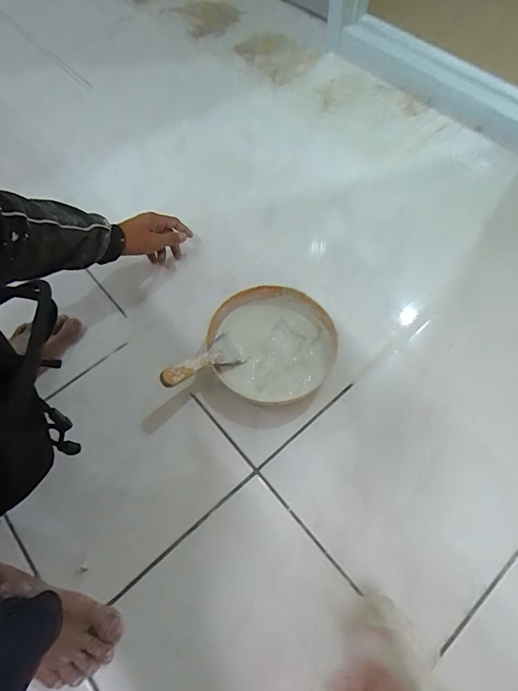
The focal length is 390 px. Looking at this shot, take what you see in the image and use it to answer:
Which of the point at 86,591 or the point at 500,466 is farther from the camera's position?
the point at 500,466

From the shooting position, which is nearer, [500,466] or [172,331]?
[500,466]

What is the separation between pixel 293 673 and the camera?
0.452 meters

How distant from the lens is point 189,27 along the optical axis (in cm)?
105.9

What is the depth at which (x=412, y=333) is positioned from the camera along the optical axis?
2.256ft

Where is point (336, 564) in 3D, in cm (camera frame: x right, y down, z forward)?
(10.0, 28.4, 50.4)

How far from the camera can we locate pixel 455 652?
0.453 m

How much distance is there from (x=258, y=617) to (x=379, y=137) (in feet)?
3.147

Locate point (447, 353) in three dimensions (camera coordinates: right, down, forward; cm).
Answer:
(31.5, 1.5, 65.1)

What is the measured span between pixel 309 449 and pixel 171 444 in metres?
0.205

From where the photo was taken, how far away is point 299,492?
549mm

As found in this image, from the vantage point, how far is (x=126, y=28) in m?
1.032

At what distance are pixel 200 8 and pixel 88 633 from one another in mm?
1334

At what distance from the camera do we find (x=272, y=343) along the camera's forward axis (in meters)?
0.653

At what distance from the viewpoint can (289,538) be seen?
0.525 m

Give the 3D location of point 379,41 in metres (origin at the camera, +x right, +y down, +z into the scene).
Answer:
(0.285, -0.720, 0.932)

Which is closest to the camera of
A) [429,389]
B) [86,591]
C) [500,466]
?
[86,591]

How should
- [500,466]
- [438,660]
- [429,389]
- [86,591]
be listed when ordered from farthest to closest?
[429,389] > [500,466] > [86,591] > [438,660]

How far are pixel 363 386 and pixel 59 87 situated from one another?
102.0 cm

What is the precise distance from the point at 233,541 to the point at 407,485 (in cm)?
25.5

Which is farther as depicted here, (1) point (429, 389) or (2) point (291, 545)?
(1) point (429, 389)

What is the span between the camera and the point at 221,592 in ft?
1.660

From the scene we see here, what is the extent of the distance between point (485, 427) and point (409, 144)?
65.0 cm
